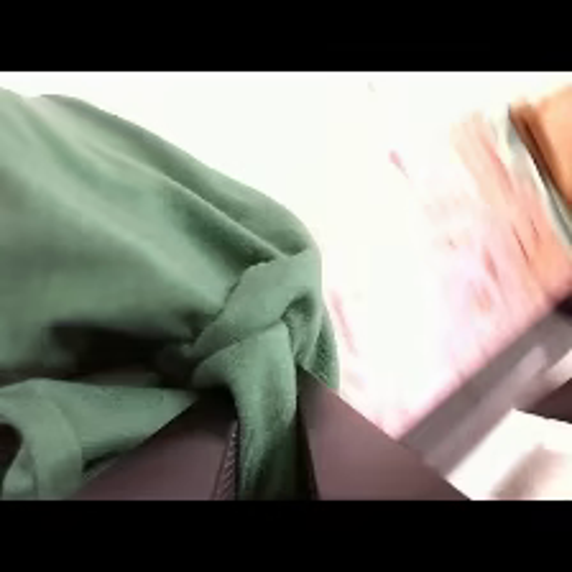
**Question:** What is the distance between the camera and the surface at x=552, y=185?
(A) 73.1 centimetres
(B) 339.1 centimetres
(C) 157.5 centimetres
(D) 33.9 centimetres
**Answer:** A

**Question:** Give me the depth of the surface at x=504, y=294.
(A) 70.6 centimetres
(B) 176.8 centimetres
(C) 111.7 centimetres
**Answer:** A

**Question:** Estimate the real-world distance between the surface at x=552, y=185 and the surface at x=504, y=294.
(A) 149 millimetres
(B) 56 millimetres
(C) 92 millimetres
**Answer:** A

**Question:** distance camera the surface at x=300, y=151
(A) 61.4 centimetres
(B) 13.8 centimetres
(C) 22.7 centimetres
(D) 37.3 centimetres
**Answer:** A

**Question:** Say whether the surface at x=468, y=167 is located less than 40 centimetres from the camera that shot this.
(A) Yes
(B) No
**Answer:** B

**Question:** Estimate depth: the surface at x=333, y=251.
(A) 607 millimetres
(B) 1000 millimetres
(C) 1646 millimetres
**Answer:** A

